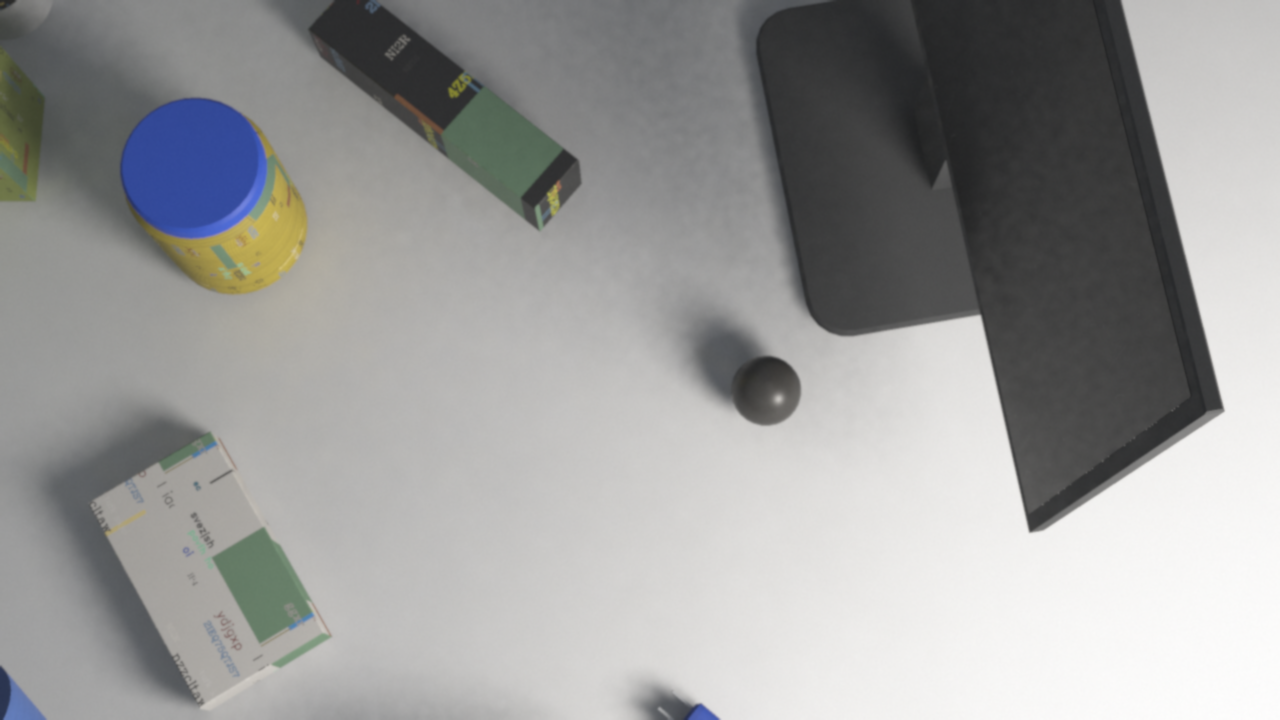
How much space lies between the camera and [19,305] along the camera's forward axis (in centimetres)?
112.7

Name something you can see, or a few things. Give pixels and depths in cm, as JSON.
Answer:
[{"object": "box", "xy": [447, 108], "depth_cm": 110.7}, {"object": "jar", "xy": [213, 195], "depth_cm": 101.1}]

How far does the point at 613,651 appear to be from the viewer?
3.526 feet

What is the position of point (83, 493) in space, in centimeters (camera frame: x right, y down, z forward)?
(-33.9, 8.1, 109.9)

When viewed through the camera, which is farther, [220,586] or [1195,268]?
[1195,268]

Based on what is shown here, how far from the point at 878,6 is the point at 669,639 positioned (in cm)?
42.5

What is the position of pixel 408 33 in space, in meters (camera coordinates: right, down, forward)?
(-0.144, -0.203, 1.118)

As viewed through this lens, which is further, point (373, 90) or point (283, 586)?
point (373, 90)

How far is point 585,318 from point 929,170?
23.4 cm

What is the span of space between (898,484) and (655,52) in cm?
31.8

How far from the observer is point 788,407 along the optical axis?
1.075 m

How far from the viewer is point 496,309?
1.124 meters

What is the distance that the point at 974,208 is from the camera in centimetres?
97.9

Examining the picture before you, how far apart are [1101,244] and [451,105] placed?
47.8cm

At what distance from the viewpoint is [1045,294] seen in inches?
33.99

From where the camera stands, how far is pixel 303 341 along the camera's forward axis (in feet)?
3.675

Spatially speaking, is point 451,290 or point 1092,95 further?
point 451,290

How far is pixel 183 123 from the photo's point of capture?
1.021 metres
